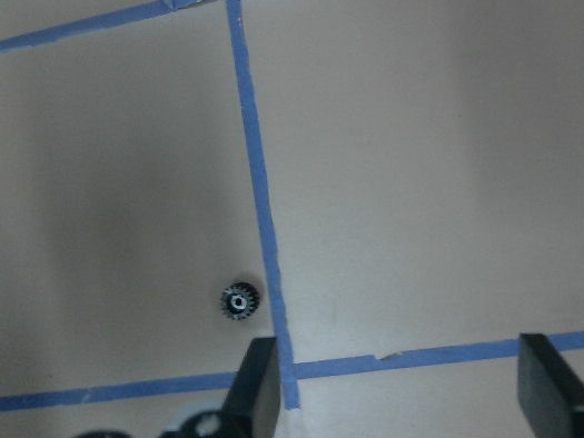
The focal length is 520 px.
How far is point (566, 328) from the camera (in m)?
0.29
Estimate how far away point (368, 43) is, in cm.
30.7
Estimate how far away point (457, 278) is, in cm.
29.9
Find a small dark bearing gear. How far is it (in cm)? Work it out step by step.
Location: (240, 296)
Edge pixels: (224, 311), (255, 290)
Size in the image = √((255 - 224)² + (311 - 290)²) = 37 px
Physical size ≈ 2.4 cm
Depth = focal length · physical size / size in the image = 520 · 2.4 / 37 = 33.7 cm
